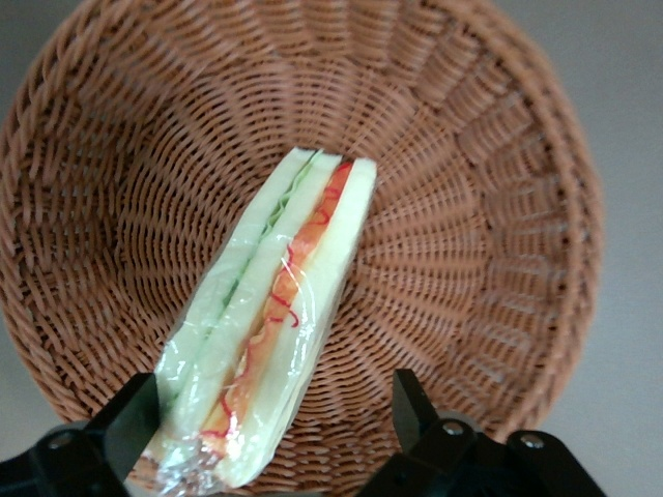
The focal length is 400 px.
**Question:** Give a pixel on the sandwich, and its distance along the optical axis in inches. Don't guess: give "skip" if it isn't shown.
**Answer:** <279, 311>, 6.2 in

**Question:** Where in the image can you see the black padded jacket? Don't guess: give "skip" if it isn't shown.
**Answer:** skip

